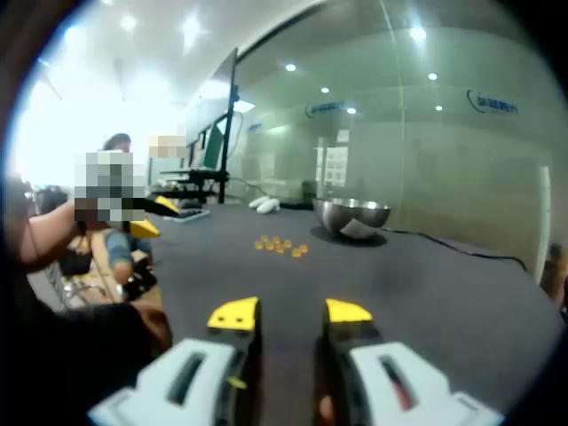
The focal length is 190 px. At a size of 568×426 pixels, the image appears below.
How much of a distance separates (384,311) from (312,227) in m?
0.395

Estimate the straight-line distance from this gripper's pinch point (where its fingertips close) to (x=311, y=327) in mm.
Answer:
51

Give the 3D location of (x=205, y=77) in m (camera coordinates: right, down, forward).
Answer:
(-1.421, -2.280, 2.239)

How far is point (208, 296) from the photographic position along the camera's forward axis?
17.5 cm

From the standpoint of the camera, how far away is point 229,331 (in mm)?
65

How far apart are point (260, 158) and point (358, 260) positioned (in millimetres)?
1126

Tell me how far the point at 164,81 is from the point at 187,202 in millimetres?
3170

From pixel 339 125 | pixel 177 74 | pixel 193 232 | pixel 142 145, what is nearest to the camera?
pixel 193 232

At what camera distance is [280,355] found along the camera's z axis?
0.368 feet

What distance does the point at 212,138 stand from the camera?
875 millimetres

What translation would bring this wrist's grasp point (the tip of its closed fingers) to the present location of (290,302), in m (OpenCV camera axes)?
(-0.012, 0.039, 0.059)

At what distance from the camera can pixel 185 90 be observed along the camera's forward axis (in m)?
2.321

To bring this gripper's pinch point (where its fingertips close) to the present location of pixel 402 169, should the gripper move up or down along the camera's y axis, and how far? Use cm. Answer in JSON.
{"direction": "up", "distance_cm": 22.6}

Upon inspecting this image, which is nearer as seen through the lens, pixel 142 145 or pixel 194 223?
pixel 194 223

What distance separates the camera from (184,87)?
7.410ft

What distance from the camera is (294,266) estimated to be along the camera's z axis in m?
0.279

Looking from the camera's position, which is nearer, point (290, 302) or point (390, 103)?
point (290, 302)

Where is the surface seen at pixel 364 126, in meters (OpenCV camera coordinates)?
(0.317, -0.382, 0.700)

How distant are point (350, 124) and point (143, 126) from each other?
3396 mm

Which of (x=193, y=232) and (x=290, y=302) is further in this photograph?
(x=193, y=232)

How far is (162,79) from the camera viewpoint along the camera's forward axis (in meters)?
1.997

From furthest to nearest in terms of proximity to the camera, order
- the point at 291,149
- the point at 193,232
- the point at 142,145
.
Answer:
the point at 142,145
the point at 291,149
the point at 193,232

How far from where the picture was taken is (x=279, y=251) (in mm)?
335

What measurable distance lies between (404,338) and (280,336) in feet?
0.377

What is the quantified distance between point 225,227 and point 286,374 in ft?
1.356

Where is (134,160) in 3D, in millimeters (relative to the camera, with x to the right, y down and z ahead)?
(-2723, -951, 2295)

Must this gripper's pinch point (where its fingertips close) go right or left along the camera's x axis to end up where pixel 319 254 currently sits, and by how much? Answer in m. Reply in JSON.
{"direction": "right", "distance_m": 0.041}
